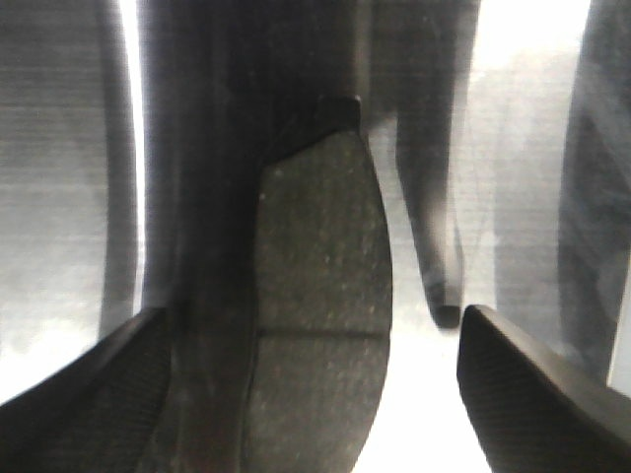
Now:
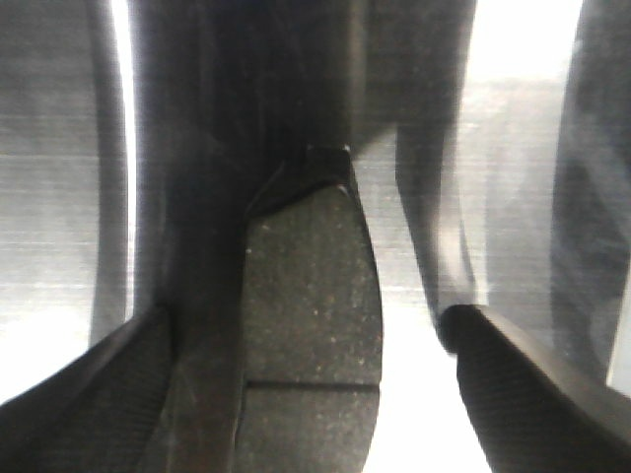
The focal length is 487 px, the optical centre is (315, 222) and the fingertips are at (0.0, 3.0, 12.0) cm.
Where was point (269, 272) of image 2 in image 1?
[282, 218]
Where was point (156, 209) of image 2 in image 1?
[167, 161]
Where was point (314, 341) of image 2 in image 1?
[325, 288]
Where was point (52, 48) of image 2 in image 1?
out of view
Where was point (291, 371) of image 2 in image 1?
[302, 319]
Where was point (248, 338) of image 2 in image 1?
[261, 285]
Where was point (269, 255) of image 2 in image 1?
[282, 201]
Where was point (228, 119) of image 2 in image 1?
[241, 70]
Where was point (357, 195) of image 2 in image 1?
[367, 146]
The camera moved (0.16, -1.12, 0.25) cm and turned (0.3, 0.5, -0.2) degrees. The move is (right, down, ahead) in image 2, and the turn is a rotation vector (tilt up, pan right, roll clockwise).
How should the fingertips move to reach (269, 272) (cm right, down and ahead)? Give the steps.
Same point in image 1: (282, 218)
Lens distortion: small
Corrected for the turn = (282, 218) rotated by (-0.3, -0.5, 0.2) degrees = (278, 220)
Shift in y = 220 − 272 = -52 px
Pixels from centre = 220 − 222 = -2 px
Depth = (focal length × move down − pixels from centre × move ahead) ÷ shift = (487 × (-1.12) − (-2) × 0.25) ÷ (-52) = (-545.44 − (-0.5)) ÷ (-52) = -544.94 ÷ (-52) = 10.5 cm
Right of the camera = (x − centre x) × depth ÷ focal length = (269 − 315) × 10.5 ÷ 487 = -1.0 cm
Down from the camera = (y − centre y) × depth ÷ focal length = (272 − 222) × 10.5 ÷ 487 = 1.1 cm
Offset = (right, down, depth) − fingertips = (-1.0, 1.1, 10.5) − (0.0, 3.0, 12.0) = (-1.0, -1.9, -1.5) cm
Between the fingers? no
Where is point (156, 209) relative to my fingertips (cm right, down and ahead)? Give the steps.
Same point in image 1: (167, 161)
Lens distortion: small
Corrected for the turn = (167, 161) rotated by (-0.3, -0.5, 0.2) degrees = (163, 163)
Shift in y = 163 − 209 = -46 px
Pixels from centre = 163 − 222 = -59 px
Depth = (focal length × move down − pixels from centre × move ahead) ÷ shift = (487 × (-1.12) − (-59) × 0.25) ÷ (-46) = (-545.44 − (-14.75)) ÷ (-46) = -530.69 ÷ (-46) = 11.5 cm
Right of the camera = (x − centre x) × depth ÷ focal length = (156 − 315) × 11.5 ÷ 487 = -3.8 cm
Down from the camera = (y − centre y) × depth ÷ focal length = (209 − 222) × 11.5 ÷ 487 = -0.3 cm
Offset = (right, down, depth) − fingertips = (-3.8, -0.3, 11.5) − (0.0, 3.0, 12.0) = (-3.8, -3.3, -0.5) cm
Between the fingers? no
